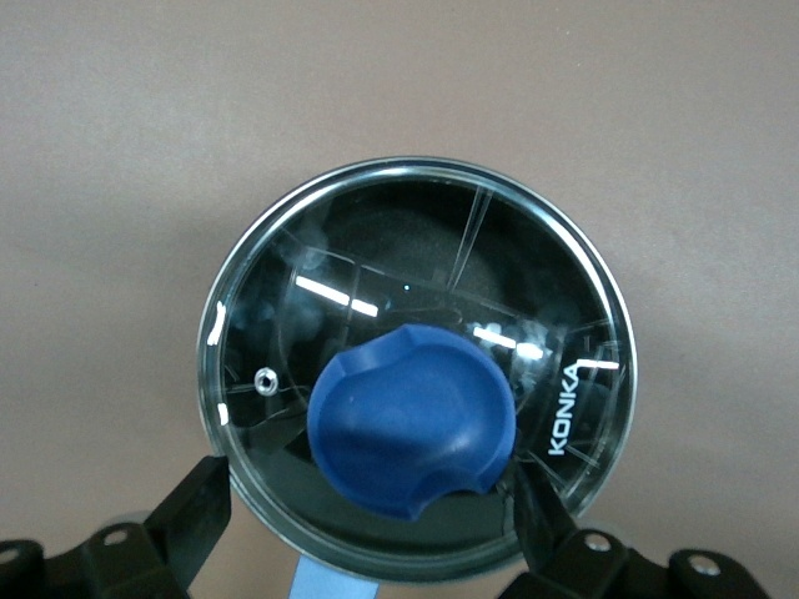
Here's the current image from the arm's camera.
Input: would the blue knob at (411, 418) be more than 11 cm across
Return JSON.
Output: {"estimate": false}
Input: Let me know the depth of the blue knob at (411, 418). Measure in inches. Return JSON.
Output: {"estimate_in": 5.4}
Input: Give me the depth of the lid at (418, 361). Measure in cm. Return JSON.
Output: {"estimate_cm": 13.4}
